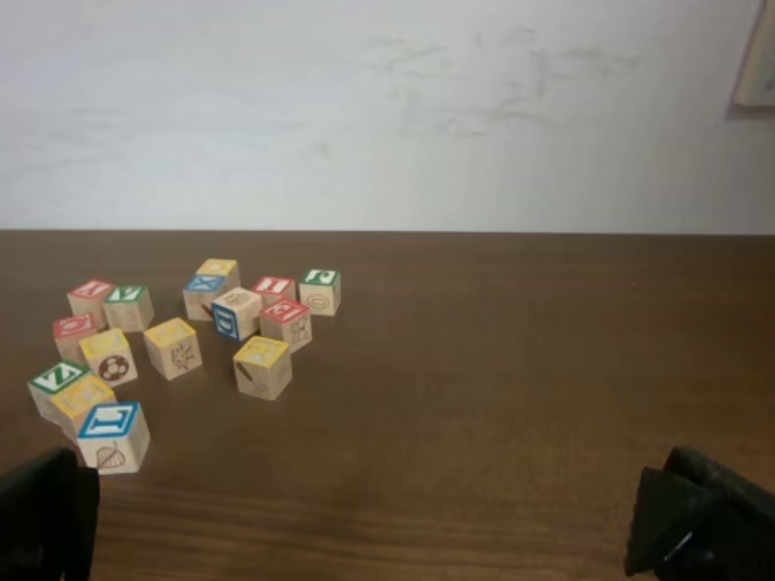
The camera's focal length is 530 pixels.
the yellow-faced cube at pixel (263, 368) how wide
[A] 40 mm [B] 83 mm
A

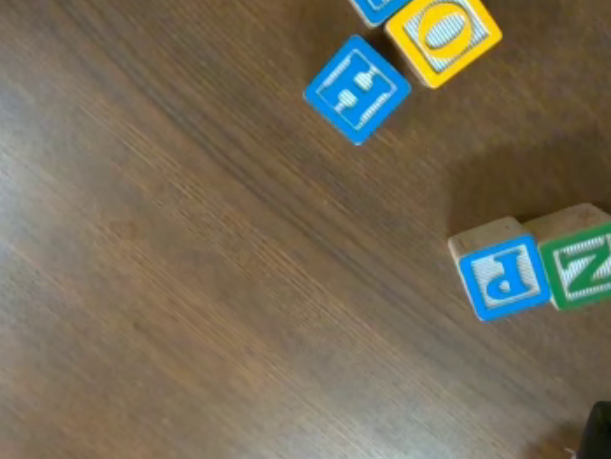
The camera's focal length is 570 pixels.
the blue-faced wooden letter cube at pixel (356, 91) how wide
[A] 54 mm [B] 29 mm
B

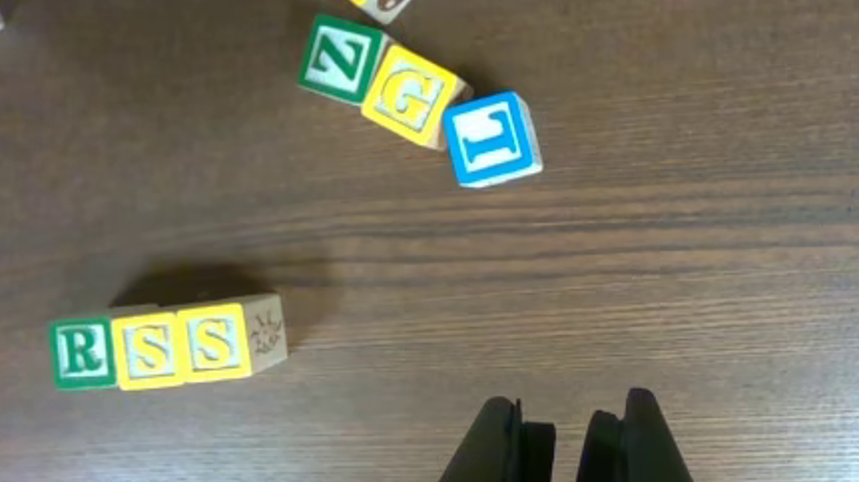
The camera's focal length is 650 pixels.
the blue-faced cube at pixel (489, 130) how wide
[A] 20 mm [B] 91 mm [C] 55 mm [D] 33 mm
D

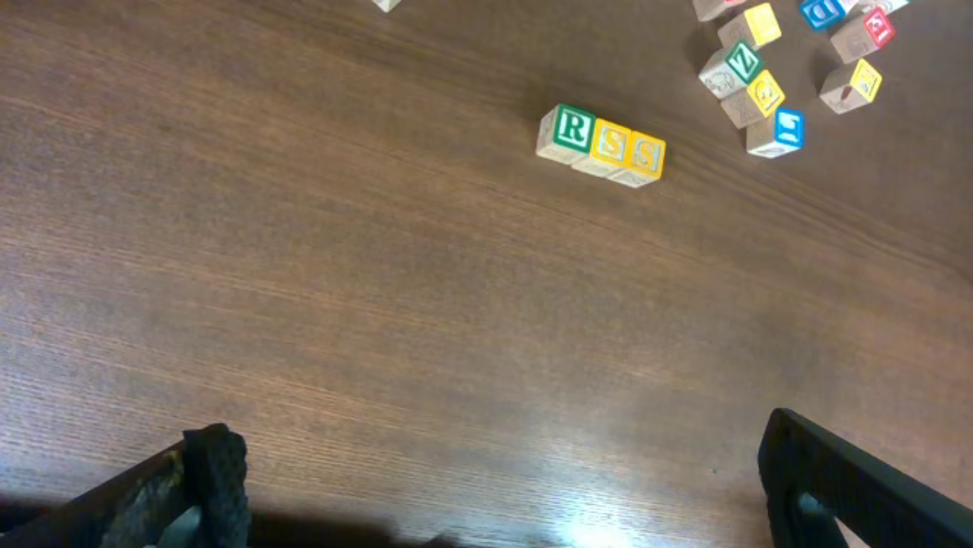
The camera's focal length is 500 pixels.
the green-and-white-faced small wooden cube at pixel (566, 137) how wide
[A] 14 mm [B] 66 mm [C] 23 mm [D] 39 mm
D

